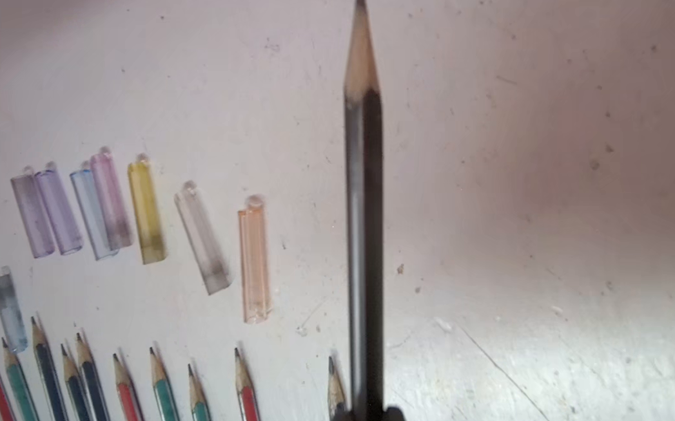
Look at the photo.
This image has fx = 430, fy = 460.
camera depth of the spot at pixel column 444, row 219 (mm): 160
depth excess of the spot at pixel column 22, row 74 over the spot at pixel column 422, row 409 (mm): 106
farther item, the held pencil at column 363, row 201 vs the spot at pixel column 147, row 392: spot at pixel column 147, row 392
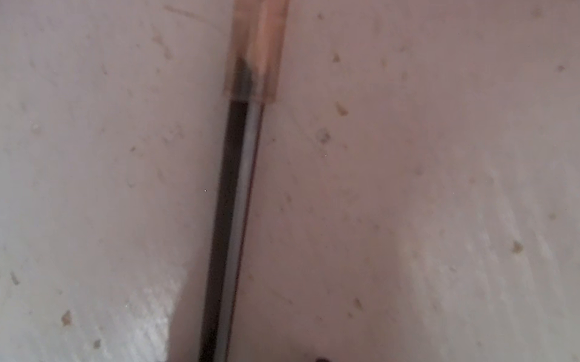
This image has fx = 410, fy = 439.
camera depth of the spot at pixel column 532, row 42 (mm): 82
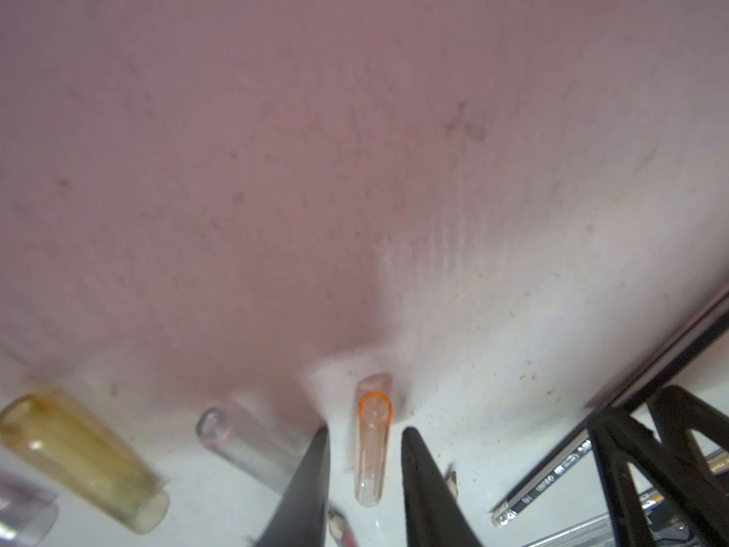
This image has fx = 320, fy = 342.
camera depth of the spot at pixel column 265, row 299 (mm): 63
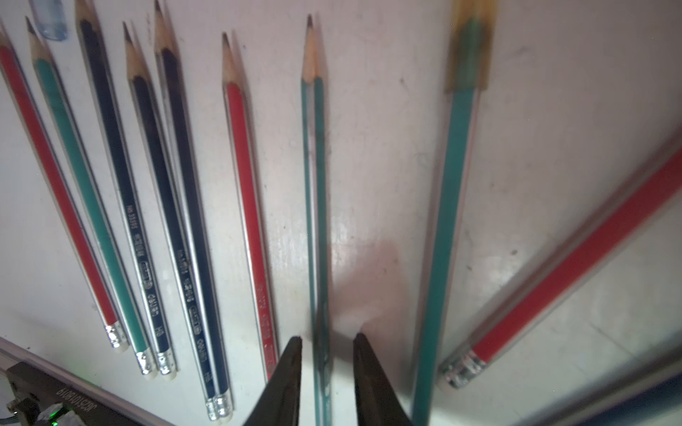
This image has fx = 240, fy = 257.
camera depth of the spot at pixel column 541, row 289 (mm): 70
